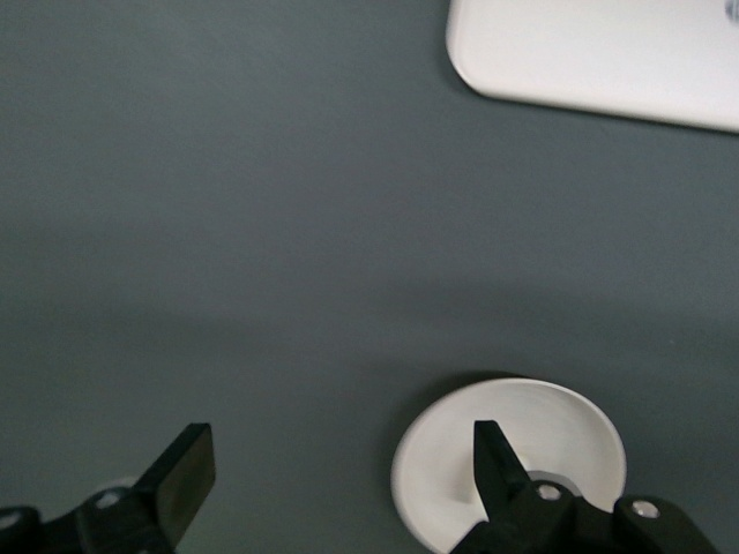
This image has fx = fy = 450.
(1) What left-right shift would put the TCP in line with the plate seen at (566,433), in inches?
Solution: Maybe 7.2 inches right.
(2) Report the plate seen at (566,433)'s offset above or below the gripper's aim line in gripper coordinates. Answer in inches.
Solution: You'd move 3.7 inches down.
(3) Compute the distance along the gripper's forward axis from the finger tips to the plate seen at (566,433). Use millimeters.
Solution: Around 229 millimeters to go.
